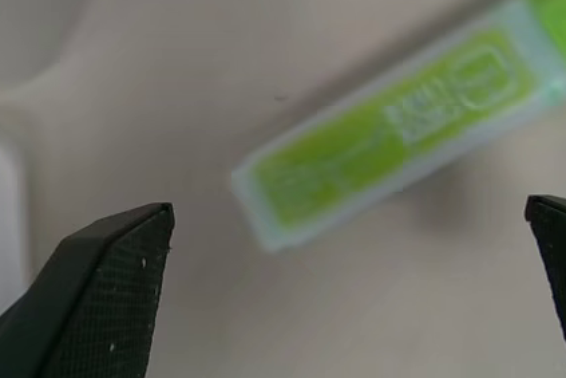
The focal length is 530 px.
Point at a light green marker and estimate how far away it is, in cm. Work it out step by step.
Pixel: (478, 102)
Opposite edges: (451, 32), (506, 128)
Apparent size = √((506 − 451)² + (128 − 32)²) = 111 px
Physical size ≈ 2.3 cm
Distance = focal length × physical size / apparent size = 530 × 2.3 / 111 = 11.0 cm
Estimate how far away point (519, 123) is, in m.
0.108
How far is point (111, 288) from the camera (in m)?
0.072
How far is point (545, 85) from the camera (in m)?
0.101
